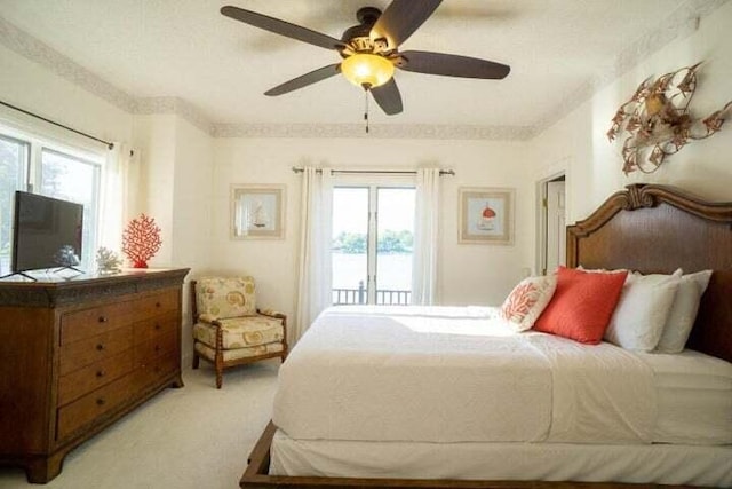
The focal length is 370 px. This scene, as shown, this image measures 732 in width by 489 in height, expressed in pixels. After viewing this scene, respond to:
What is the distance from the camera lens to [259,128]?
13.6 feet

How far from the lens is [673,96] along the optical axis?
6.88ft

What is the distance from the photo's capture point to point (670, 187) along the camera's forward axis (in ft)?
6.64

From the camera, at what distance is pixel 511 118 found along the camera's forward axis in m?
3.80

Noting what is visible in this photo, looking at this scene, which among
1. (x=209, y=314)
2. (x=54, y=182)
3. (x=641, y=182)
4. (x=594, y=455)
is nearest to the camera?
(x=594, y=455)

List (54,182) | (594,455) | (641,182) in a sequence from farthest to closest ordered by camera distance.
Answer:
(54,182) → (641,182) → (594,455)

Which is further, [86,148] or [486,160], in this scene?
[486,160]

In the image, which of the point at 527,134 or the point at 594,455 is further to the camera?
the point at 527,134

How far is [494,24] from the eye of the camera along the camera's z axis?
2.23 m

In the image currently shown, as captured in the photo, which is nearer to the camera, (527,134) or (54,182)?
(54,182)

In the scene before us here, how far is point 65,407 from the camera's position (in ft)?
6.61

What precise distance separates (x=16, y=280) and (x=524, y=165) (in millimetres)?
4381

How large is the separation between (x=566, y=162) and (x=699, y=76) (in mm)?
1358

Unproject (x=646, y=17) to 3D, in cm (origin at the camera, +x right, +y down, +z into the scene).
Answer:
(164, -132, 217)

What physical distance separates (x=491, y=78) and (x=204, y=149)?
3.11m

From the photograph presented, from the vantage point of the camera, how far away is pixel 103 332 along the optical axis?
2.31 meters

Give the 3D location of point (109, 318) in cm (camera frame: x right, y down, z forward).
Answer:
(-163, 47, 236)

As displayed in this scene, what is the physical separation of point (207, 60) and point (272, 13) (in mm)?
841

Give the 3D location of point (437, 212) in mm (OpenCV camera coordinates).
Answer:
(781, -350, 4051)

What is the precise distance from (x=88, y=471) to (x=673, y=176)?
363 cm

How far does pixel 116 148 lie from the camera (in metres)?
3.18

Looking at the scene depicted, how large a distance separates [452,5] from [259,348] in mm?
2988

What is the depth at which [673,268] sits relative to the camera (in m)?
2.00
